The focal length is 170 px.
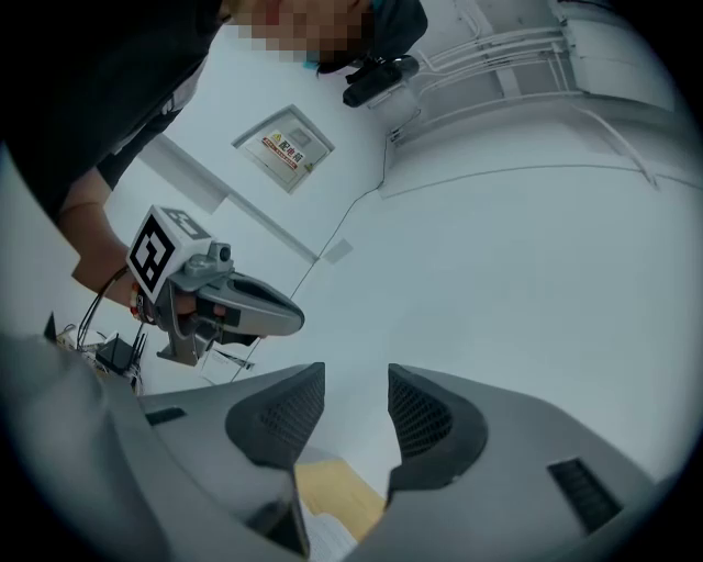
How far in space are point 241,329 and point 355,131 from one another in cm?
172.2

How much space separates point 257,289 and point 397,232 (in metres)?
0.84

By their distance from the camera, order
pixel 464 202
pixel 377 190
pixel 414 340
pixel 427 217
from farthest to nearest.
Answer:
pixel 377 190
pixel 427 217
pixel 464 202
pixel 414 340

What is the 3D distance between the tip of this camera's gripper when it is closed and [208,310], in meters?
0.14

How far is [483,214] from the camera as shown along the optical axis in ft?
1.86

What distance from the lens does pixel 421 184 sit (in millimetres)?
973

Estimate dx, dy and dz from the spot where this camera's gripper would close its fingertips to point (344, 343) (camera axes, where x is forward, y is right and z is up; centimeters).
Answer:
(60.7, -3.1, -22.3)

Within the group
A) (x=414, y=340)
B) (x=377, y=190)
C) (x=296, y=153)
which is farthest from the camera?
(x=377, y=190)

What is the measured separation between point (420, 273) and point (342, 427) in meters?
0.66

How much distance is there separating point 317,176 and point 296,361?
1198 millimetres

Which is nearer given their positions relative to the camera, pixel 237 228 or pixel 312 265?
pixel 237 228

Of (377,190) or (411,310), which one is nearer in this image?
(411,310)

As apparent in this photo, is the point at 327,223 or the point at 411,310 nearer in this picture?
the point at 411,310

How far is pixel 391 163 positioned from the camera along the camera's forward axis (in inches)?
58.19

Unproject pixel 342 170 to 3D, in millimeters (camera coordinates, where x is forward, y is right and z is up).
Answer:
(1131, -82, 848)

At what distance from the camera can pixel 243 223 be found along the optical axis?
81.1 centimetres

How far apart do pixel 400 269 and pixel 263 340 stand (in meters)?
0.90

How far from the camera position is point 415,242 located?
2.504 feet

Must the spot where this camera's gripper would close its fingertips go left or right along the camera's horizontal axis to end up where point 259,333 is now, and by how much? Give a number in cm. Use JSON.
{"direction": "left", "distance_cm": 8.4}

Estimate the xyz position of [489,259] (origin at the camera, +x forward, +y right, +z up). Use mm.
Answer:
(476, 471, 75)

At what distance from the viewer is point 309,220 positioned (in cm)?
101.6

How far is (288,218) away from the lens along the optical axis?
36.69 inches

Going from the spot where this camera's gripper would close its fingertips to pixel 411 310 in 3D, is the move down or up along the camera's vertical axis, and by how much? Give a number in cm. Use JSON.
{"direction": "down", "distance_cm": 5.5}

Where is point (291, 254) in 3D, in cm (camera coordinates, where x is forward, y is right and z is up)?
(101.3, -39.0, 17.3)

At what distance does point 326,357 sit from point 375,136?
1.90 meters

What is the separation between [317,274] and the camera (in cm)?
112.3

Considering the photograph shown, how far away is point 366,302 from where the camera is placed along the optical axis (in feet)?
2.52
